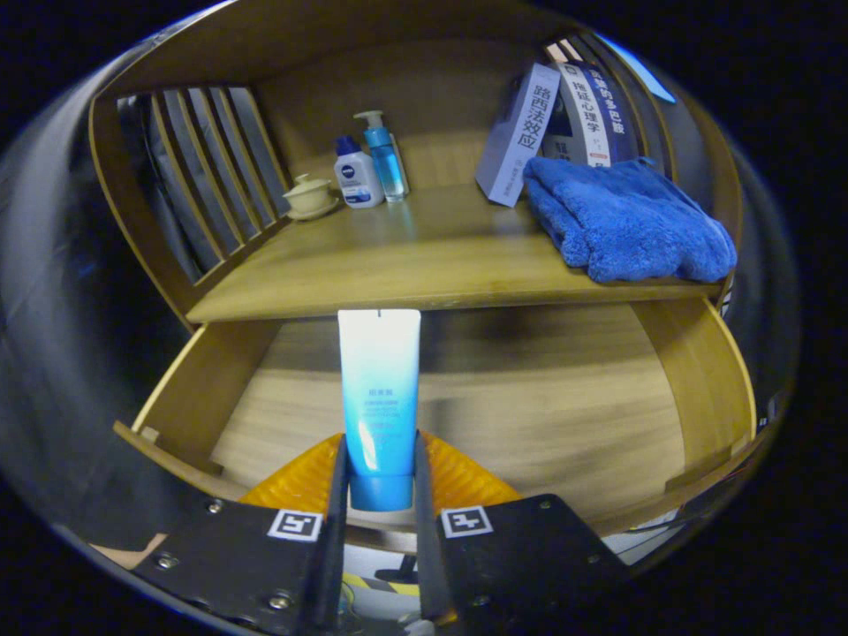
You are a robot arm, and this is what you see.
Across, is the blue-and-white tube @ (379,389) bigger than 7.2 cm? (yes/no)
=> no
In this picture, how far from the camera is the open wooden drawer @ (534,415), in cm? Just the number.
=> 20.7
Distance between the small white bottle @ (357,175) and the open wooden drawer @ (534,415) please
Measure in cm. Just the number.
=> 39.6
Please compare the lidded cup @ (309,194) and the blue-and-white tube @ (379,389) and say which is nearer to the camera.
=> blue-and-white tube
From the camera, how far is the wooden countertop @ (393,266), in cm? Just the number.
=> 23.0
Estimate the real-world distance between the lidded cup @ (309,194) and the blue-and-white tube @ (379,389). Measure in cm. Just the number.
=> 38.0
What's the range from the camera to the small white bottle @ (357,175), in cm? Just the number.
=> 35.3
